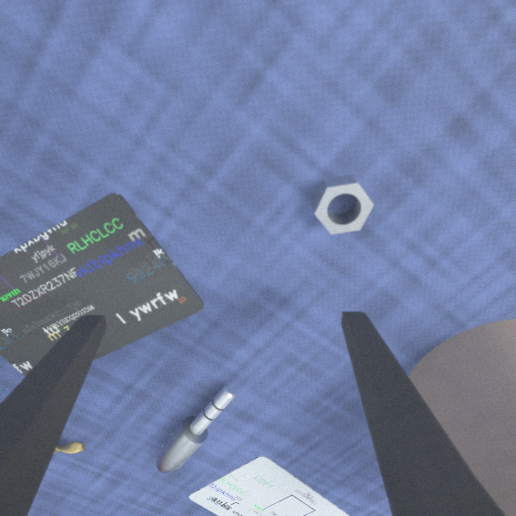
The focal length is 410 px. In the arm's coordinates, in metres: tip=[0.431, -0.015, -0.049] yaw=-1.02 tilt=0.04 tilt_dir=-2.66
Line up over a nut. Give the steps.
Nut: pixel (347, 217)
Going straight down, the gripper lands at: (227, 278)
Error right in the image ~ 0.040 m
Error up in the image ~ 0.026 m
Image right, in the arm's axes = (cos(yaw), sin(yaw)) = (cos(-1.02), sin(-1.02)) = (0.523, -0.852)
Image up, in the arm's axes = (-sin(yaw), cos(yaw)) = (0.852, 0.523)
Move = error right * image right + error up * image up = 0.040 * (0.523, -0.852) + 0.026 * (0.852, 0.523) = (0.043, -0.020) m
New position = tip + move = (0.431, -0.015) + (0.043, -0.020) = (0.474, -0.035) m
Length of the move = sqrt(0.043**2 + (-0.020)**2) = 0.047 m
Lined up before moving (within 0.02 m)? 0.047 >= 0.02, so no
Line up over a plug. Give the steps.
Plug: pixel (192, 433)
Going straight down, the gripper lands at: (227, 278)
Error right in the image ~ -0.019 m
Error up in the image ~ -0.074 m
Image right, in the arm's axes = (cos(yaw), sin(yaw)) = (cos(-1.02), sin(-1.02)) = (0.523, -0.852)
Image up, in the arm's axes = (-sin(yaw), cos(yaw)) = (0.852, 0.523)
Move = error right * image right + error up * image up = -0.019 * (0.523, -0.852) + (-0.074) * (0.852, 0.523) = (-0.073, -0.023) m
New position = tip + move = (0.431, -0.015) + (-0.073, -0.023) = (0.358, -0.038) m
Length of the move = sqrt((-0.073)**2 + (-0.023)**2) = 0.077 m
Lined up before moving (within 0.02 m)? 0.077 >= 0.02, so no
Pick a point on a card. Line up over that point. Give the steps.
Card: pixel (89, 280)
Going straight down, the gripper lands at: (227, 278)
Error right in the image ~ -0.050 m
Error up in the image ~ 0.000 m
Image right, in the arm's axes = (cos(yaw), sin(yaw)) = (cos(-1.02), sin(-1.02)) = (0.523, -0.852)
Image up, in the arm's axes = (-sin(yaw), cos(yaw)) = (0.852, 0.523)
Move = error right * image right + error up * image up = -0.050 * (0.523, -0.852) + 0.000 * (0.852, 0.523) = (-0.026, 0.043) m
New position = tip + move = (0.431, -0.015) + (-0.026, 0.043) = (0.405, 0.028) m
Length of the move = sqrt((-0.026)**2 + 0.043**2) = 0.050 m
Lined up before moving (within 0.02 m)? 0.050 >= 0.02, so no
